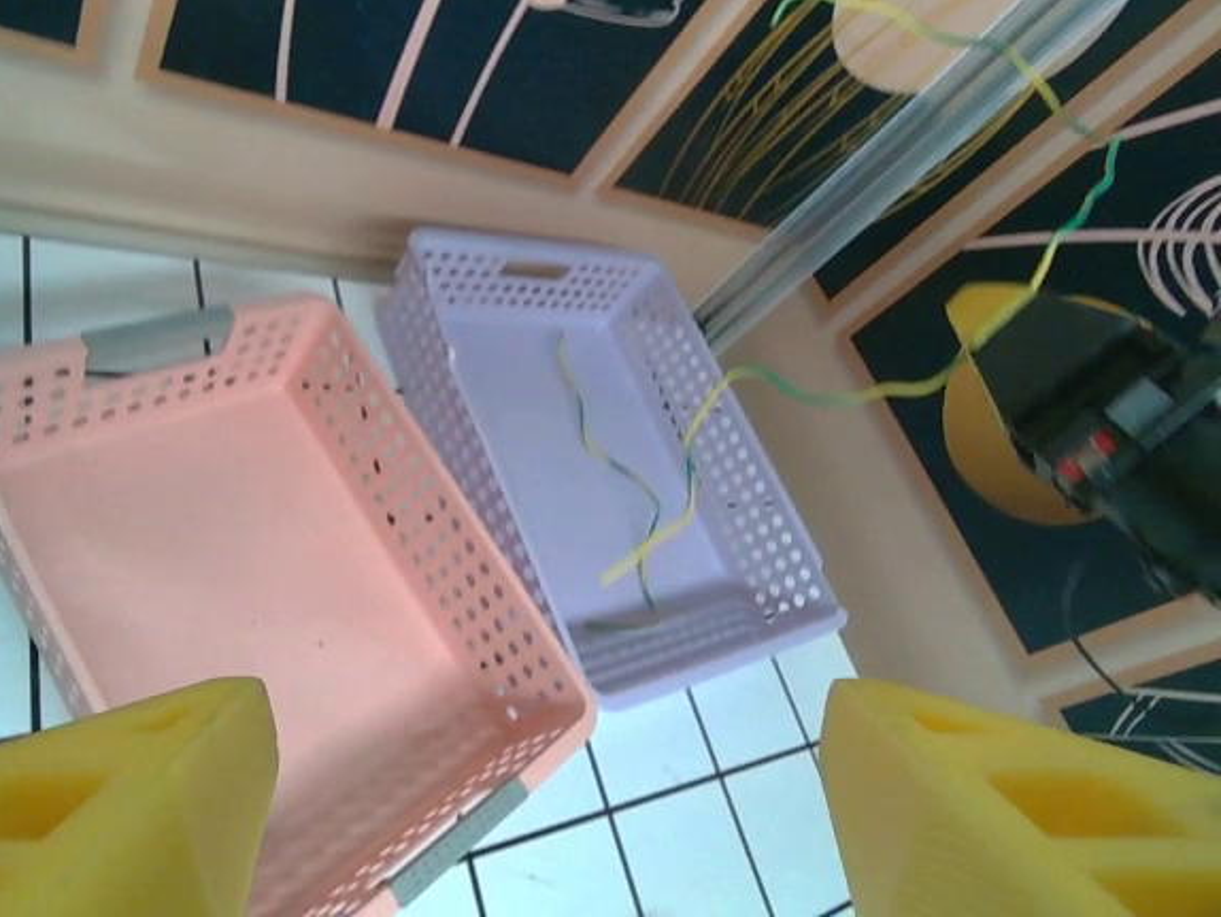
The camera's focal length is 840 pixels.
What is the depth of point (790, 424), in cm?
83.7
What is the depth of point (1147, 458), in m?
0.302
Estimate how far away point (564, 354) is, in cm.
71.6
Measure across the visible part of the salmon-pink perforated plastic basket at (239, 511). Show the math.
Physical size ≈ 29.3 cm
Edge pixels: (90, 337), (445, 867)
Apparent size = √((445 − 90)² + (867 − 337)²) = 638 px
